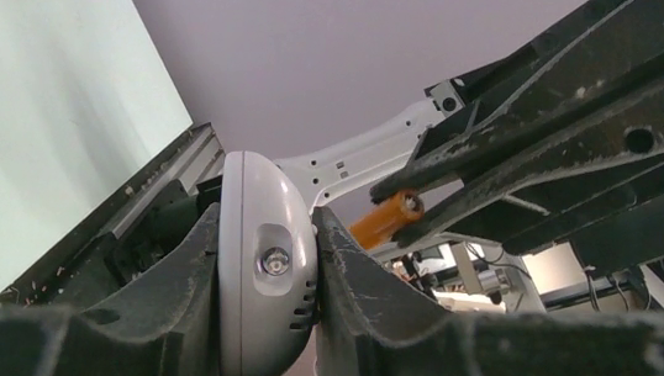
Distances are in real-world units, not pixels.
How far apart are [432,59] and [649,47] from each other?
0.63 metres

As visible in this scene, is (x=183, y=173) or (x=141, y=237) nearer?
(x=141, y=237)

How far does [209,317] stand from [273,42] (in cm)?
73.5

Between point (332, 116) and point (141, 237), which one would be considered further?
point (332, 116)

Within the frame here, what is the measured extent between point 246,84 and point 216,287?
2.420 feet

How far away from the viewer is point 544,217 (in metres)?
0.20

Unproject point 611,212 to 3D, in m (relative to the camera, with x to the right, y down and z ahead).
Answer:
(0.100, 0.008, 0.202)

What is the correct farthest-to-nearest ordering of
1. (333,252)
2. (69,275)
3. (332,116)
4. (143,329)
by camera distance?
(332,116), (69,275), (333,252), (143,329)

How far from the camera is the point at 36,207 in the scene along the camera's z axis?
0.41 m

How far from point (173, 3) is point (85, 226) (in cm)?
43.1

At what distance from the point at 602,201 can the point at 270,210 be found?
148 mm

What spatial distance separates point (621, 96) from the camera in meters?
0.17

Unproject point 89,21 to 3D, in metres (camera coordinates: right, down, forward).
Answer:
(-0.282, -0.194, 0.581)

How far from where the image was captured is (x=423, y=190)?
166 mm

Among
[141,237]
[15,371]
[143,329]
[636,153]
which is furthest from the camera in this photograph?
[141,237]

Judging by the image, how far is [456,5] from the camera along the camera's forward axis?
0.76 meters

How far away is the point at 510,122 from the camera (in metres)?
0.17

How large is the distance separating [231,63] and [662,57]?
690 millimetres

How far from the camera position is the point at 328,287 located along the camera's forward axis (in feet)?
0.32

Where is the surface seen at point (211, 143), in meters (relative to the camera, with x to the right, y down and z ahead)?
(-0.186, -0.069, 0.803)

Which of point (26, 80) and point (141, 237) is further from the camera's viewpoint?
point (141, 237)

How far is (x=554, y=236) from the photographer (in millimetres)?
208

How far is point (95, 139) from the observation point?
519mm
